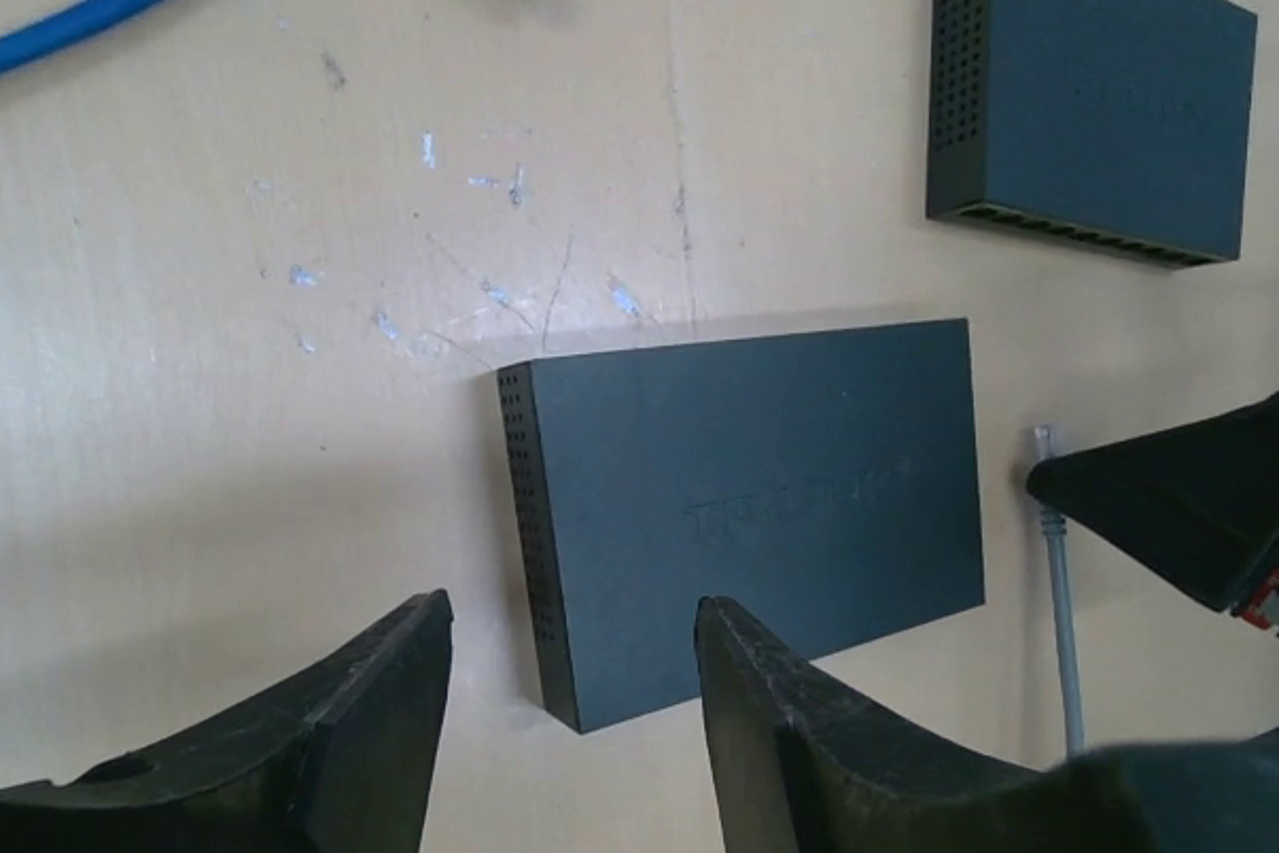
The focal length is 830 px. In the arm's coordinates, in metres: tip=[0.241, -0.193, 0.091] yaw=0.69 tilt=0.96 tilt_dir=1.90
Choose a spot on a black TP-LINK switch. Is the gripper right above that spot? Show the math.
Black TP-LINK switch: at (1089, 117)
Going straight down, the gripper lands at: (445, 576)
Gap right in the image ≈ 0.223 m
Gap up in the image ≈ 0.156 m
Image right, in the arm's axes = (cos(yaw), sin(yaw)) = (cos(0.69), sin(0.69)) = (0.771, 0.637)
Image up, in the arm's axes = (-sin(yaw), cos(yaw)) = (-0.637, 0.771)
Move = gap right × image right + gap up × image up = 0.223 × (0.771, 0.637) + 0.156 × (-0.637, 0.771) = (0.073, 0.262) m
Target = tip + move = (0.241, -0.193) + (0.073, 0.262) = (0.314, 0.069) m
Length of the move = √(0.073² + 0.262²) = 0.272 m
Lined up (within 0.02 m)? 0.272 ≥ 0.02, so no
